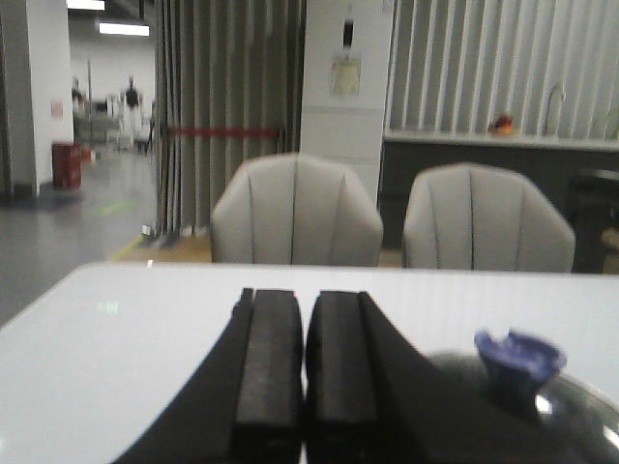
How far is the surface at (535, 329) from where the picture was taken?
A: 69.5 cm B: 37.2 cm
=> A: 69.5 cm
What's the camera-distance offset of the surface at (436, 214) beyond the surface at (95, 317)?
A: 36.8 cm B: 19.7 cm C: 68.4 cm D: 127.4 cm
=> C: 68.4 cm
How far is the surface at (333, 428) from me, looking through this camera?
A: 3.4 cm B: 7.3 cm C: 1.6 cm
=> B: 7.3 cm
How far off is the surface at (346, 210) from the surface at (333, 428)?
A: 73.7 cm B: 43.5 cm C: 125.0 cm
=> C: 125.0 cm
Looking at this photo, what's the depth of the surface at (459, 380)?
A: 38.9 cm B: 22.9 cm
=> A: 38.9 cm
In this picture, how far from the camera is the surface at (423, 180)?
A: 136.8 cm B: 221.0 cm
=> A: 136.8 cm
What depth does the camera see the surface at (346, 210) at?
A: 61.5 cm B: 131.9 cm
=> B: 131.9 cm
